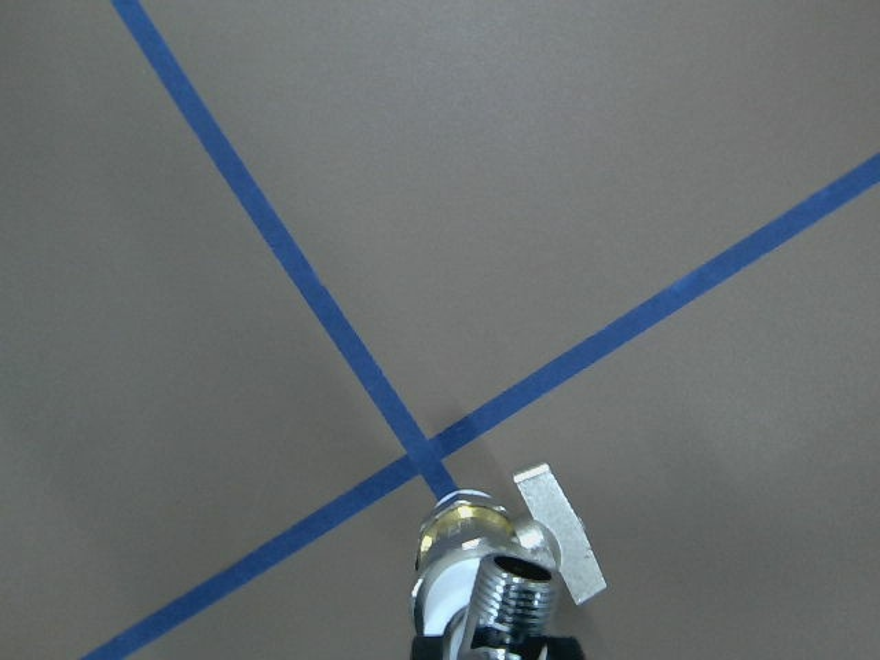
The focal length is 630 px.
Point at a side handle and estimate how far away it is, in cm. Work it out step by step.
Pixel: (563, 554)
Endpoints: (532, 468), (594, 595)
Span in the image = √((594 − 532)² + (595 − 468)²) = 141 px
Actual span ≈ 4.6 cm
Depth = focal length × actual span / span in the image = 630 × 4.6 / 141 = 20.6 cm
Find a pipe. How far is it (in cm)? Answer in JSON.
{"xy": [521, 596], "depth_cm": 14.6}
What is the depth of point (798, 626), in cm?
25.6
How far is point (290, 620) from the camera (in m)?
0.266
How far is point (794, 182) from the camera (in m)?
0.252
